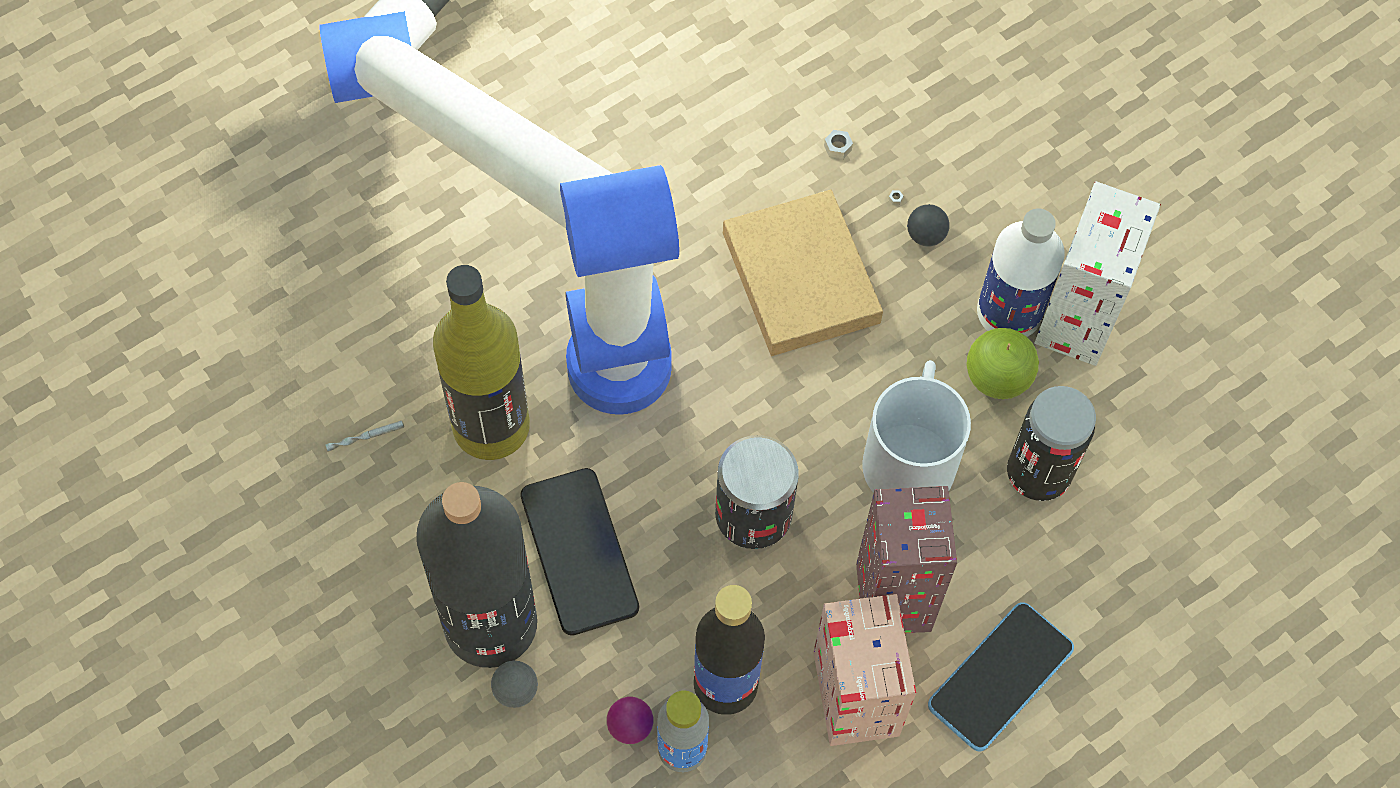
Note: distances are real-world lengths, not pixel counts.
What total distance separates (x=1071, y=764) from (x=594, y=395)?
1.859 ft

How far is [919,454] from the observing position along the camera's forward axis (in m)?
2.009

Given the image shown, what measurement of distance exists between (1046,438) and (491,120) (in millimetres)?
576

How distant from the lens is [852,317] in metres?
2.043

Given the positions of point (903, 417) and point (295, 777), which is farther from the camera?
point (903, 417)

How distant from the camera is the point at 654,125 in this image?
2.165 meters

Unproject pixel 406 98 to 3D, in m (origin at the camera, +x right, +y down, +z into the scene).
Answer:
(-0.275, -0.277, 1.936)

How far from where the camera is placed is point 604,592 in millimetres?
1940

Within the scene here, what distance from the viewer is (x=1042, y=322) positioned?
6.633ft

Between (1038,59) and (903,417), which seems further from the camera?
(1038,59)

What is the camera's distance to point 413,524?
1975 millimetres

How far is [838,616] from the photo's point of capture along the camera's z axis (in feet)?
5.888

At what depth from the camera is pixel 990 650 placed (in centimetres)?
192.3

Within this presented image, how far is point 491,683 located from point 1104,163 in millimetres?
839

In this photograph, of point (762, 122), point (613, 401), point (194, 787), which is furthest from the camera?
point (762, 122)

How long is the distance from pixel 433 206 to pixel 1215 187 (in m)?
0.810

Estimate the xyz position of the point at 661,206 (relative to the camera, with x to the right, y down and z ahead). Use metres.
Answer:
(-0.031, -0.152, 1.675)
